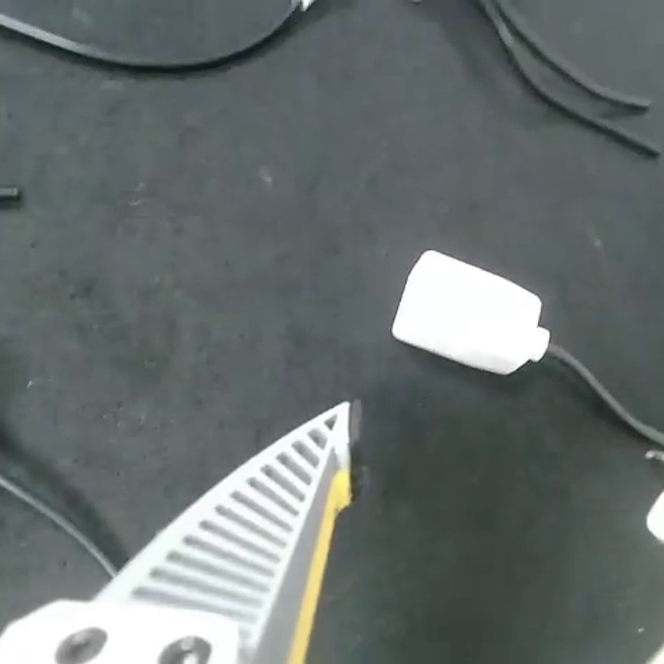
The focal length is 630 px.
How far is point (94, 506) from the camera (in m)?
0.187
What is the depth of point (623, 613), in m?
0.228
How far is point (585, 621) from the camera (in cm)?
22.3
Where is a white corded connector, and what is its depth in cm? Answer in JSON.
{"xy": [462, 311], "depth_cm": 22.2}
